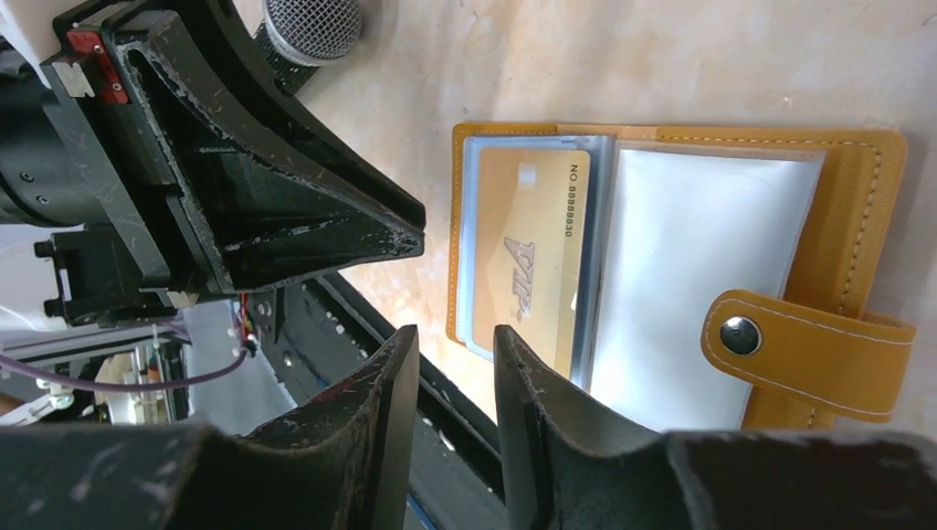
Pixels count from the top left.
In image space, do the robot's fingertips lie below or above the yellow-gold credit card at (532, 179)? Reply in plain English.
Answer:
In the image, the robot's fingertips are below the yellow-gold credit card at (532, 179).
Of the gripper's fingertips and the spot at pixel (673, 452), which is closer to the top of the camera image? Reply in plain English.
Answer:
The gripper's fingertips are closer to the top edge than the spot at pixel (673, 452).
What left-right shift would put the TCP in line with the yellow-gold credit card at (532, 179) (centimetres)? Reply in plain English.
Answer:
Laterally, the yellow-gold credit card at (532, 179) lies away from the gripper tips by 2.8 centimetres to the right.
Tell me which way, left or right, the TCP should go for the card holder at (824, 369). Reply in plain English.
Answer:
Aligning the TCP with the card holder at (824, 369) requires a shift to the right.
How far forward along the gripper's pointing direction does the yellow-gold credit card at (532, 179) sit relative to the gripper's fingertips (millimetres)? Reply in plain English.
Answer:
Along where the gripper points, the separation between its tips and the yellow-gold credit card at (532, 179) is 61 millimetres.
